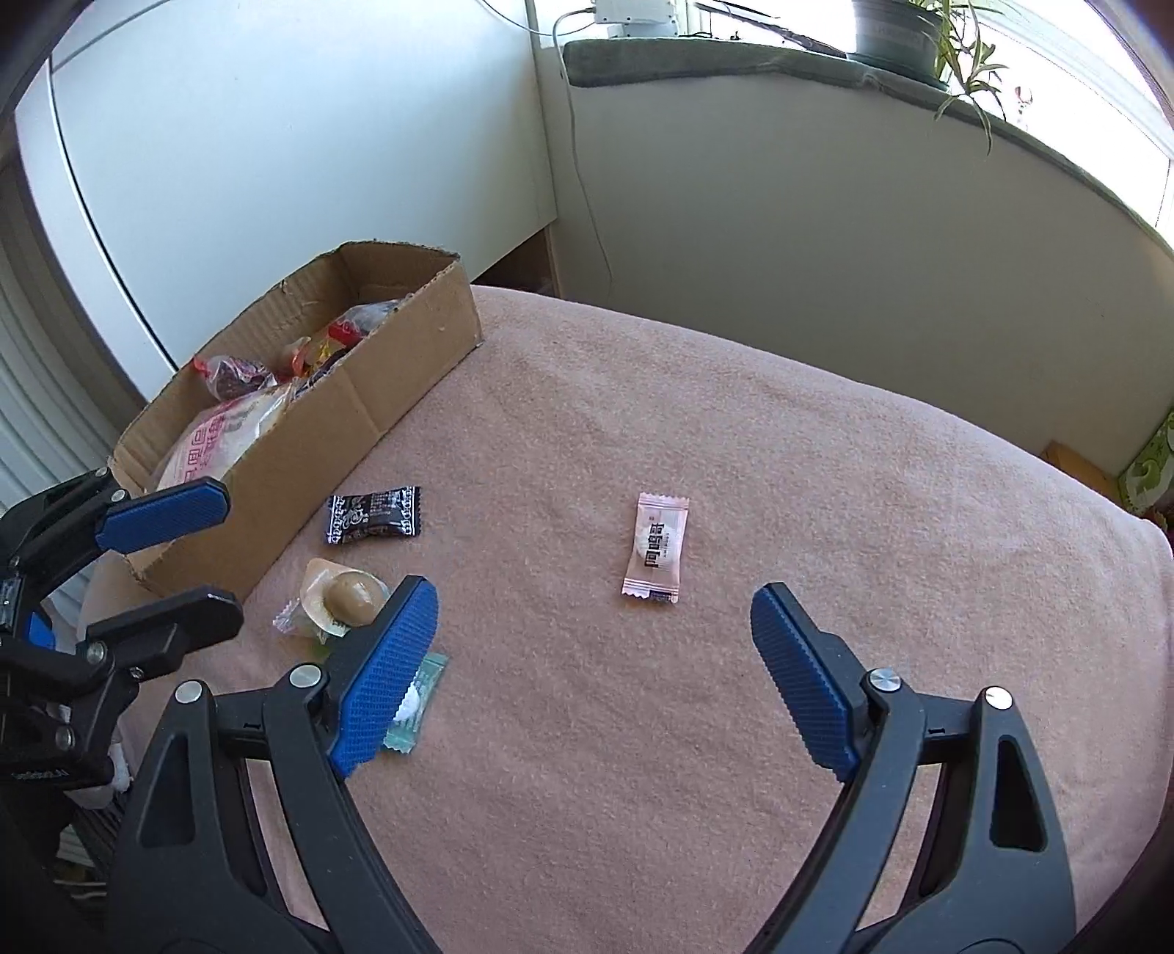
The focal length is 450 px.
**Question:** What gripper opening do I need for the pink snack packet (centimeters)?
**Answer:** 2 centimetres

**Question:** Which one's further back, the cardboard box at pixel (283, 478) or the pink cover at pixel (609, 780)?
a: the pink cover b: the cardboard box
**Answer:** b

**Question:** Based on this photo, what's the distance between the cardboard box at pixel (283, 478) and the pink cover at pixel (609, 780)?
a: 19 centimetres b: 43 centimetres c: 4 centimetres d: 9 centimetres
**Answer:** a

